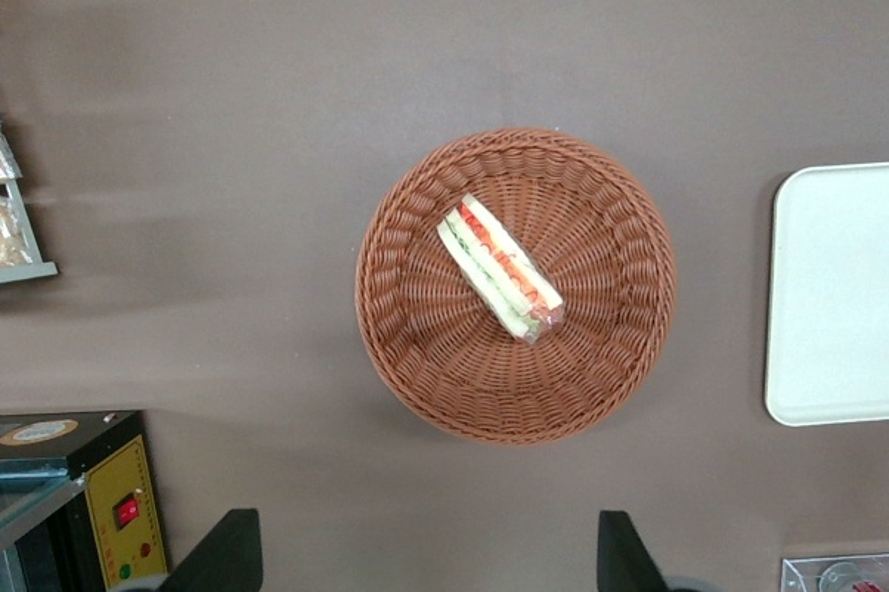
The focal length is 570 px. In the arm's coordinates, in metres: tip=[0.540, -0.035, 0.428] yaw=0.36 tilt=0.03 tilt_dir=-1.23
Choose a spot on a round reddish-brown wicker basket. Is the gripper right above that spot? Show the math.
Round reddish-brown wicker basket: pixel (399, 358)
Going straight down, the gripper lands at: (462, 308)
Error right in the picture: about -0.062 m
Error up in the picture: about -0.044 m
Picture right, in the arm's axes = (cos(yaw), sin(yaw)) = (cos(0.36), sin(0.36)) = (0.936, 0.352)
Picture up, in the arm's axes = (-sin(yaw), cos(yaw)) = (-0.352, 0.936)
Move = error right * picture right + error up * picture up = -0.062 * (0.936, 0.352) + (-0.044) * (-0.352, 0.936) = (-0.043, -0.063) m
Target = tip + move = (0.540, -0.035) + (-0.043, -0.063) = (0.497, -0.098) m
Length of the move = sqrt((-0.043)^2 + (-0.063)^2) = 0.076 m
Lined up (within 0.02 m)? 0.076 >= 0.02, so no
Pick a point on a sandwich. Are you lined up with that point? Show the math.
Sandwich: pixel (498, 269)
Going straight down, the gripper lands at: (462, 308)
Error right in the picture: about 0.032 m
Error up in the picture: about 0.046 m
Picture right, in the arm's axes = (cos(yaw), sin(yaw)) = (cos(0.36), sin(0.36)) = (0.936, 0.352)
Picture up, in the arm's axes = (-sin(yaw), cos(yaw)) = (-0.352, 0.936)
Move = error right * picture right + error up * picture up = 0.032 * (0.936, 0.352) + 0.046 * (-0.352, 0.936) = (0.014, 0.054) m
Target = tip + move = (0.540, -0.035) + (0.014, 0.054) = (0.554, 0.019) m
Length of the move = sqrt(0.014^2 + 0.054^2) = 0.056 m
Lined up (within 0.02 m)? 0.056 >= 0.02, so no
